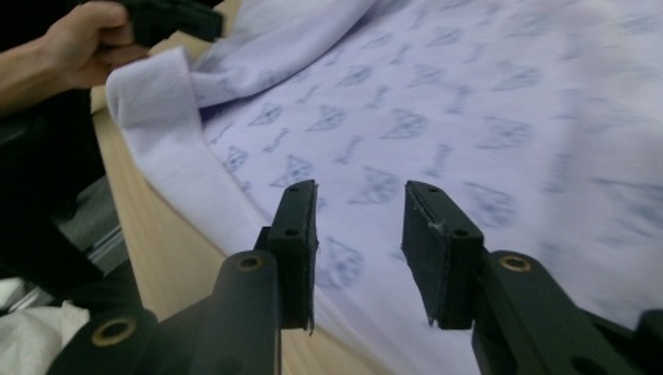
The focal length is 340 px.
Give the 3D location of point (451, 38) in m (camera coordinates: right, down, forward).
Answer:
(0.098, -0.122, 0.274)

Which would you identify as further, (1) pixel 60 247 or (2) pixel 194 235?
(1) pixel 60 247

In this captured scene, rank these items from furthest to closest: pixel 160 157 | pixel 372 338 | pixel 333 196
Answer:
pixel 160 157 → pixel 333 196 → pixel 372 338

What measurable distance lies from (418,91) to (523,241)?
0.436 ft

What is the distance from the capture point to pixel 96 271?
504 mm

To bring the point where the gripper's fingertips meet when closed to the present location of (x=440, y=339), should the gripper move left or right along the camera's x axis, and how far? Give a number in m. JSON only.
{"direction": "right", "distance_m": 0.039}

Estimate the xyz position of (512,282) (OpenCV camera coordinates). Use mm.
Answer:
(34, 17, 63)

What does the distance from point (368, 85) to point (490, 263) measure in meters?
0.226

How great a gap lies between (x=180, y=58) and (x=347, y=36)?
15.7 cm

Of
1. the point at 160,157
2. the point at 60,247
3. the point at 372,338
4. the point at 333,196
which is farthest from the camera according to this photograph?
the point at 60,247

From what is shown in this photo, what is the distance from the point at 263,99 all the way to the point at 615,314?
0.928 ft

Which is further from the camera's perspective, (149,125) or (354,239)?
(149,125)

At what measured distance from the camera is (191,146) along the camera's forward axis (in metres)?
0.294

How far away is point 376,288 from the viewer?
0.170 m

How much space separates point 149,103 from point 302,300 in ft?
0.925

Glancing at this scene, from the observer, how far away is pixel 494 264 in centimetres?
6.8

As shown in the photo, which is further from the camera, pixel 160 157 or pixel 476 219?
pixel 160 157

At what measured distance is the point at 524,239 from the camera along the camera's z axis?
160 millimetres

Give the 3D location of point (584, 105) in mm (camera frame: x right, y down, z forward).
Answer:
(146, -48, 194)

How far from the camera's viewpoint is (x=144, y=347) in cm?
5.3

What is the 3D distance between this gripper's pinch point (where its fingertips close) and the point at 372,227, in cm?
8.3

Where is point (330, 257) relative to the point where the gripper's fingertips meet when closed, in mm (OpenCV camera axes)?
(-9, 30, 77)

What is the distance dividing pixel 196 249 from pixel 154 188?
0.312 feet

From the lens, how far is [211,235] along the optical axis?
0.753ft

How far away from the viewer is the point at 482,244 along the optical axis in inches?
2.86

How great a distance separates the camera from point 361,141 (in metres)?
0.236

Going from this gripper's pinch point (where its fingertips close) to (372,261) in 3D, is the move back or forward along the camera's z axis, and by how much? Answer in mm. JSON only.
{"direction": "forward", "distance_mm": 67}
